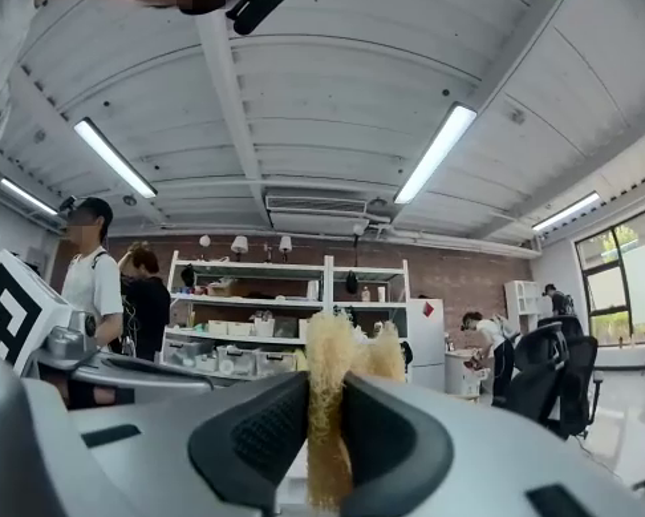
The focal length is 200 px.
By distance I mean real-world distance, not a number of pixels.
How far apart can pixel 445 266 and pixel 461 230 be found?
0.822 m

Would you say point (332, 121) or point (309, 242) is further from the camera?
point (309, 242)

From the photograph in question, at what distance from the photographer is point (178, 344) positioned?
188.7cm

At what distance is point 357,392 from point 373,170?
245.4cm

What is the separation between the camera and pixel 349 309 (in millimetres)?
2197

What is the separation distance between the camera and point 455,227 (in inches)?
128.31

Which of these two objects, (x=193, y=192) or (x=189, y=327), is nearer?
(x=189, y=327)

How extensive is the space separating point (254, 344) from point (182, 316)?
4.406 feet

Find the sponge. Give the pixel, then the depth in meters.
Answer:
[327, 398], 0.082 meters

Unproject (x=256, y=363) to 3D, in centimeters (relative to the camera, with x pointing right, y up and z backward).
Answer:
(-67.5, -105.7, -181.8)

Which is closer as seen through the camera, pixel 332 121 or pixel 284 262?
pixel 332 121

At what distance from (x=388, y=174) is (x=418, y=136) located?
0.622 metres

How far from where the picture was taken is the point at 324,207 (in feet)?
8.124

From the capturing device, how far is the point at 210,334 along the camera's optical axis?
6.523ft

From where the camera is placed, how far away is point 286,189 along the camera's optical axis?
254.8 centimetres

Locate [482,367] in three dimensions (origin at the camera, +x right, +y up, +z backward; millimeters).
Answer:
(2132, -1412, -1989)

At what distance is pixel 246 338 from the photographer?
2.006 meters

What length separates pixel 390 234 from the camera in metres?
2.958
